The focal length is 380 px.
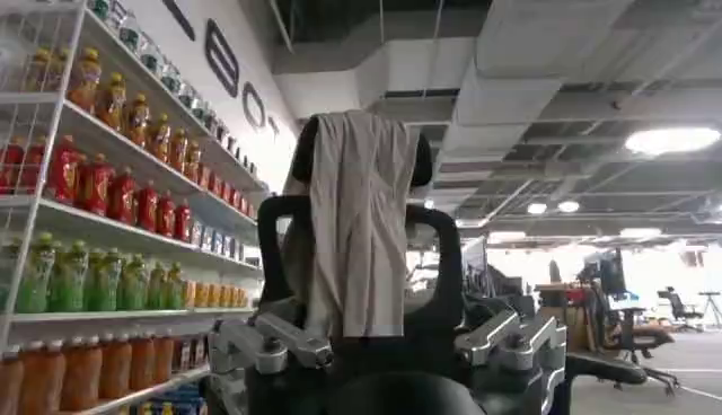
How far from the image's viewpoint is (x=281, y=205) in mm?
501

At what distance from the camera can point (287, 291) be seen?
473 millimetres

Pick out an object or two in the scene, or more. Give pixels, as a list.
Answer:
- pale cloth (355, 221)
